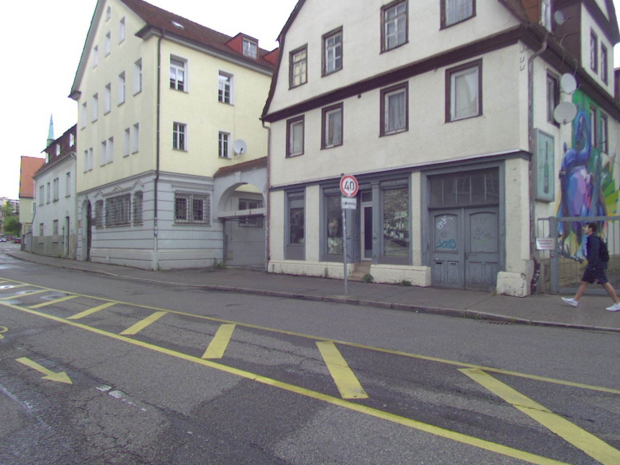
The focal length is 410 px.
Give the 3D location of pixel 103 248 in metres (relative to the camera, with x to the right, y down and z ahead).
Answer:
(-11.96, 0.90, 23.12)

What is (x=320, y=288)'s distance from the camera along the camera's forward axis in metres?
12.5

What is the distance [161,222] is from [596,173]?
58.5 feet

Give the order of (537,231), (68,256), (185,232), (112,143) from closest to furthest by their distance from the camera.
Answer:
(537,231) < (185,232) < (112,143) < (68,256)

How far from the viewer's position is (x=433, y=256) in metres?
12.6

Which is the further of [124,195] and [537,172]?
[124,195]

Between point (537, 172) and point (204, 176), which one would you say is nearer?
point (537, 172)

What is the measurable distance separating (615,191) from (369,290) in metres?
12.4

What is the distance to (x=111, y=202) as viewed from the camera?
2268 cm

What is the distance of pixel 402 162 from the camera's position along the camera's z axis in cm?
1317

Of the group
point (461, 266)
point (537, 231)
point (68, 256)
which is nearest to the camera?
point (537, 231)

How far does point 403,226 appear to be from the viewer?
44.0ft

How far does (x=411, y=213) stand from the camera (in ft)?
42.4

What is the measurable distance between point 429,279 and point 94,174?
20.9 m

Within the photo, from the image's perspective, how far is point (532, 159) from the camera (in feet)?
36.4

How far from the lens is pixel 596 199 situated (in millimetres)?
15331

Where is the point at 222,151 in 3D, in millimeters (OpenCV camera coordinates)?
(-4638, -4155, 21342)

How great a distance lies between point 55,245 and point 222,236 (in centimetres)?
1843

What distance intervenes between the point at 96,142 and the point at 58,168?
31.0 ft

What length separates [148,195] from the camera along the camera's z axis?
18.9 meters

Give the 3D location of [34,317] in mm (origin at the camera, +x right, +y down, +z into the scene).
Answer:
(-5323, 1587, 7626)

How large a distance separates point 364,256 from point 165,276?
27.1ft

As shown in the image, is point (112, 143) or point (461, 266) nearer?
point (461, 266)
